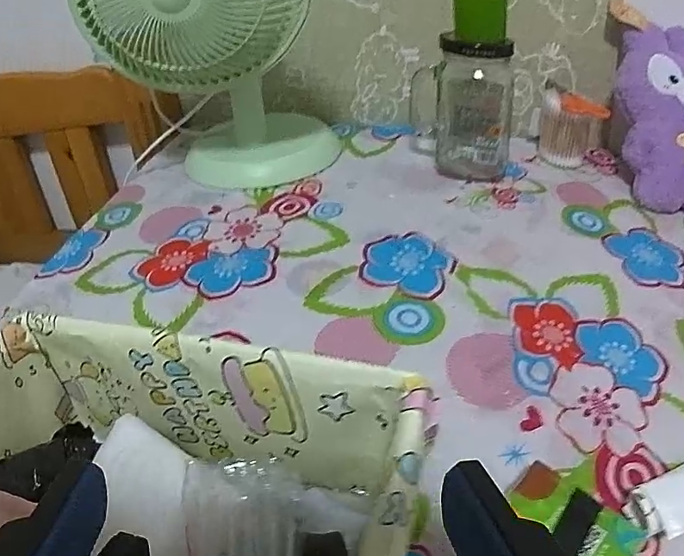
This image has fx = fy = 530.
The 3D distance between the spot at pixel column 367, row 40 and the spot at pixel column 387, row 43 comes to 2.4 cm.
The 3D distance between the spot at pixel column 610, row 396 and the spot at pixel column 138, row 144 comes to 63.8 cm.
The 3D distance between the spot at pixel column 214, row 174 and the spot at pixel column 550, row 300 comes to 34.9 cm.
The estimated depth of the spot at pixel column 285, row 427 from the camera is 21.3 cm.
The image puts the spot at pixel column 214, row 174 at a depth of 53.4 cm.
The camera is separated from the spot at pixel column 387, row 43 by 58.9 cm.
